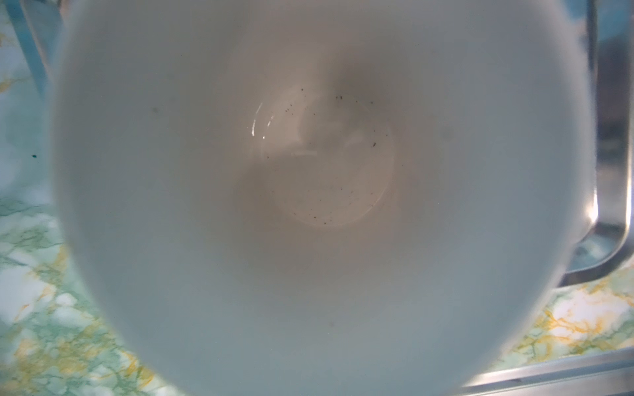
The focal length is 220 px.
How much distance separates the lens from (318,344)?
2.68 inches

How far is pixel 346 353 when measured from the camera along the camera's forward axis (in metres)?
0.064

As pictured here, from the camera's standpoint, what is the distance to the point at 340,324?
0.075 m

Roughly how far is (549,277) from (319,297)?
0.213ft

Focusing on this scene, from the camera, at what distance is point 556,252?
51mm

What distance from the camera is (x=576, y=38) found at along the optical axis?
131mm

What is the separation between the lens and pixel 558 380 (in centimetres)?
17.8

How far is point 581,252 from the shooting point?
0.152m

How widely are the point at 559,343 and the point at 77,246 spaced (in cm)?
28.1

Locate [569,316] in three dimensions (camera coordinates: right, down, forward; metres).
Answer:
(0.178, 0.094, 0.167)

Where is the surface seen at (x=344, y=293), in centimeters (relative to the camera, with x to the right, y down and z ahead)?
(0.5, 3.8, 8.3)

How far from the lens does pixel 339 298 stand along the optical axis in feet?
0.266

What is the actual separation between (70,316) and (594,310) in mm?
394

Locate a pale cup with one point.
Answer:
[322, 191]

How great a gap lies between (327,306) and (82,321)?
0.700ft
